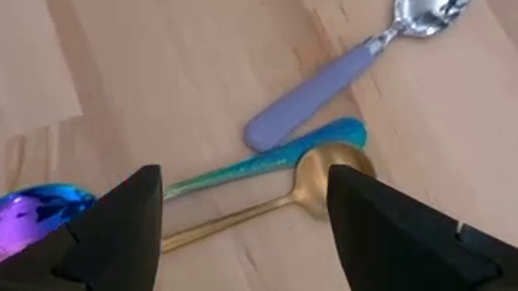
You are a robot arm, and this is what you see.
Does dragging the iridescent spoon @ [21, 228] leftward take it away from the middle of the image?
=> yes
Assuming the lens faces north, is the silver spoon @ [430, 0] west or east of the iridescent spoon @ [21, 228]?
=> east
